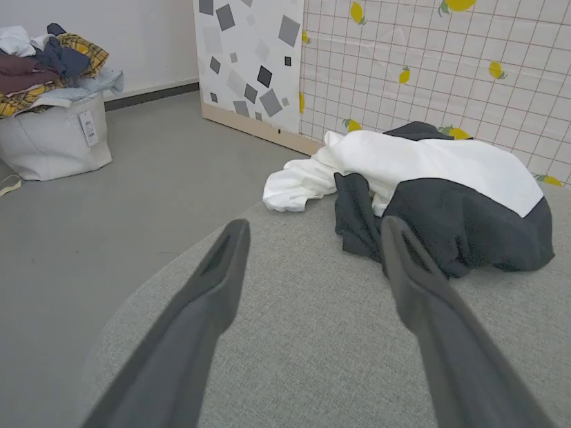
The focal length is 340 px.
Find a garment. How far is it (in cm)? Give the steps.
Pixel: (16, 73)
Edges: (6, 94), (11, 55)
Span in the image = √((11 - 6)² + (94 - 55)²) = 39 px
Physical span ≈ 10.9 cm
Distance = focal length × physical span / span in the image = 340 × 10.9 / 39 = 95.0 cm
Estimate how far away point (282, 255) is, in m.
0.318
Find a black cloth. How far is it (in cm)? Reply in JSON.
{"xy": [473, 235], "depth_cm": 27.2}
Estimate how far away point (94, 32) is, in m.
1.480
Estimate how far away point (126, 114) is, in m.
1.701
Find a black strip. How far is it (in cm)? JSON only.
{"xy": [124, 102], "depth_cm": 174.0}
